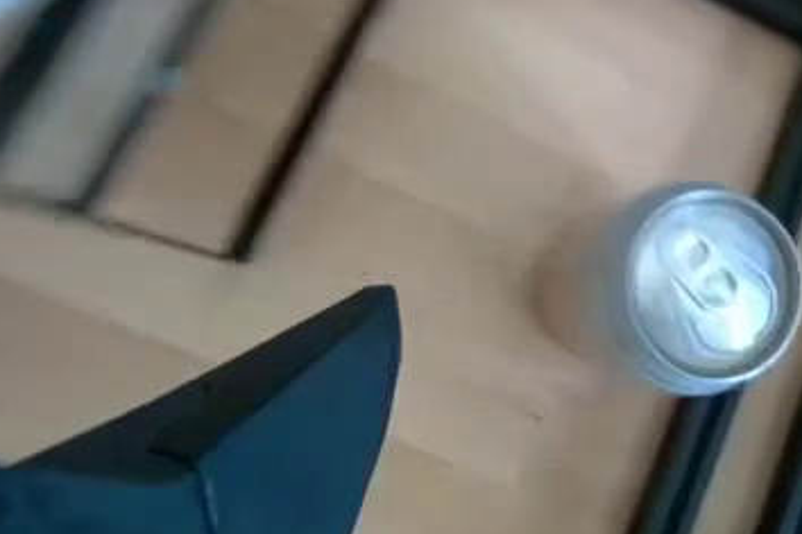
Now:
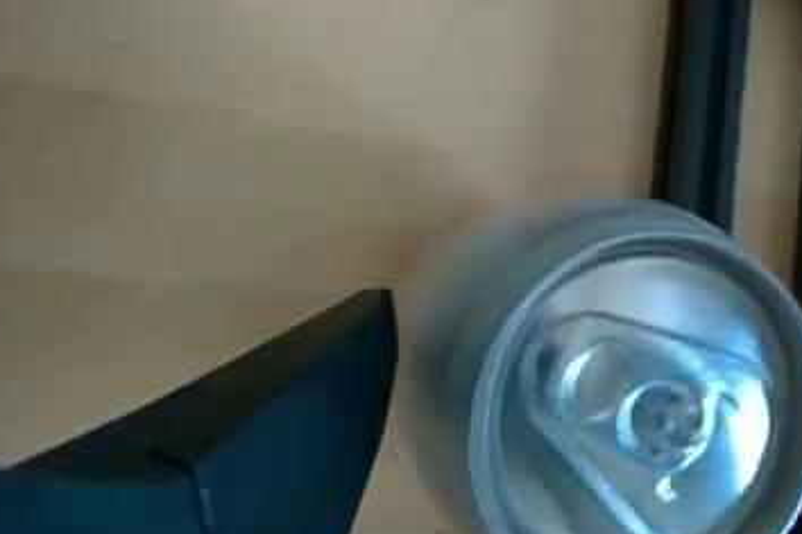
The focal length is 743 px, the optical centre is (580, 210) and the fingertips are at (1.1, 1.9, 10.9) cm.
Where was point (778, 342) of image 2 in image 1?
[784, 272]
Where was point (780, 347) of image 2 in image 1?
[785, 274]
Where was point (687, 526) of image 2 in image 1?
[718, 352]
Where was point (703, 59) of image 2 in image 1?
[792, 161]
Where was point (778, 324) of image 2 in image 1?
[786, 260]
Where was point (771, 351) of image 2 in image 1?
[779, 276]
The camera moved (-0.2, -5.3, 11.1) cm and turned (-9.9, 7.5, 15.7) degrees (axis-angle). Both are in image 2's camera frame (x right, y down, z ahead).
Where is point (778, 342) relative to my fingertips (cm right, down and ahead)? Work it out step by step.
In image 1: (784, 272)
Lens distortion: small
Corrected for the turn = (784, 272) rotated by (9.9, -7.5, -15.7) degrees = (676, 101)
Parallax in y = 101 - 342 = -241 px
Pixels from centre = 101 - 210 = -109 px
Depth = (focal length * move down - pixels from centre * move ahead) / parallax = (743 * (-5.3) - (-109) * 11.1) / (-241) = (-3937.9 - (-1209.9)) / (-241) = -2728 / (-241) = 11.3 cm
Right of the camera = (x - centre x) * depth / focal length = (778 - 580) * 11.3 / 743 = 3.0 cm
Down from the camera = (y - centre y) * depth / focal length = (342 - 210) * 11.3 / 743 = 2.0 cm
From the fingertips = (right, down, depth) - fingertips = (3.0, 2.0, 11.3) - (1.1, 1.9, 10.9) = (1.9, 0.1, 0.4) cm
Between the fingers? yes
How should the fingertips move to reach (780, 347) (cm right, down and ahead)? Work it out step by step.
In image 1: (785, 274)
Lens distortion: small
Corrected for the turn = (785, 274) rotated by (9.9, -7.5, -15.7) degrees = (677, 103)
Parallax in y = 103 - 347 = -244 px
Pixels from centre = 103 - 210 = -107 px
Depth = (focal length * move down - pixels from centre * move ahead) / parallax = (743 * (-5.3) - (-107) * 11.1) / (-244) = (-3937.9 - (-1187.7)) / (-244) = -2750.2 / (-244) = 11.3 cm
Right of the camera = (x - centre x) * depth / focal length = (780 - 580) * 11.3 / 743 = 3.0 cm
Down from the camera = (y - centre y) * depth / focal length = (347 - 210) * 11.3 / 743 = 2.1 cm
From the fingertips = (right, down, depth) - fingertips = (3.0, 2.1, 11.3) - (1.1, 1.9, 10.9) = (1.9, 0.2, 0.4) cm
Between the fingers? maybe
